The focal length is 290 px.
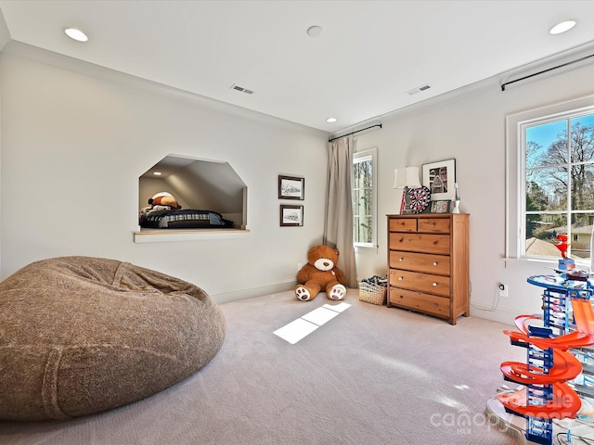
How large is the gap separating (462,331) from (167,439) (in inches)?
97.8

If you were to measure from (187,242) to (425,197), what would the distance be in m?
2.82

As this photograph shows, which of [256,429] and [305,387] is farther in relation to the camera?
[305,387]

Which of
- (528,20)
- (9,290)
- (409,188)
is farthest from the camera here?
(409,188)

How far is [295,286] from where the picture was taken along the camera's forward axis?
13.9 ft

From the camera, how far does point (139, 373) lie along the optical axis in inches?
61.0

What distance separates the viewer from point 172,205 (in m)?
4.36

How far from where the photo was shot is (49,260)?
209cm

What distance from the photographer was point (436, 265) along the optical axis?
9.64ft

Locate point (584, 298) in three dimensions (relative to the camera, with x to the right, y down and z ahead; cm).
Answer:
(162, 43, 162)

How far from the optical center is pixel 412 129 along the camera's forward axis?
3586 millimetres

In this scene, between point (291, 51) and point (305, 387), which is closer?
point (305, 387)

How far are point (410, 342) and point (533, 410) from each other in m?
1.17

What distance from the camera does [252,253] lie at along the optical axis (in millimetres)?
3828

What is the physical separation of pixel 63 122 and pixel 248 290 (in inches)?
103

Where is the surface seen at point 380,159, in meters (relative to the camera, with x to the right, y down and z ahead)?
(1.16, -0.87, 3.98)

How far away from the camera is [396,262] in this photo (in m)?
3.32

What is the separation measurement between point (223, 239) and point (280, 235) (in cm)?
87

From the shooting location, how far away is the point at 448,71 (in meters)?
2.69

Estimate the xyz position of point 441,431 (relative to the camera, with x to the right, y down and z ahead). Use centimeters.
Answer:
(70, 101, 138)

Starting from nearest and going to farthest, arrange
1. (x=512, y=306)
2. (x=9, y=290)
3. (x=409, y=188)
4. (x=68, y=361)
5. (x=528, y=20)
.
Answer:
(x=68, y=361), (x=9, y=290), (x=528, y=20), (x=512, y=306), (x=409, y=188)

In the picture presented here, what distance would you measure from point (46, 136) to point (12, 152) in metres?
0.27

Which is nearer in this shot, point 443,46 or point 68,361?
point 68,361
